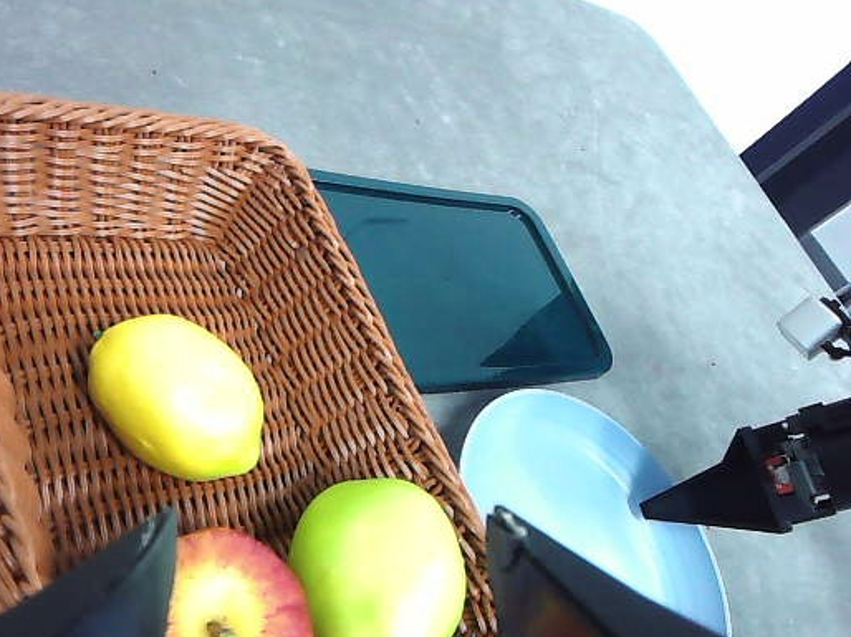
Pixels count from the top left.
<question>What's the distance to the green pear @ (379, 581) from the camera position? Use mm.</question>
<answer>262 millimetres.</answer>
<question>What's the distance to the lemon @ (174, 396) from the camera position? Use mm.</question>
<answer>285 millimetres.</answer>
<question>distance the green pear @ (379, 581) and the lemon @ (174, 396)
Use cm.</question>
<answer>About 10.2 centimetres.</answer>
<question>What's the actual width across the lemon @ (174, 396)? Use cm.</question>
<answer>5.6 centimetres</answer>
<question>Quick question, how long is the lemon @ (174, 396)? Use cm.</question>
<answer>I'd guess 8.1 centimetres.</answer>
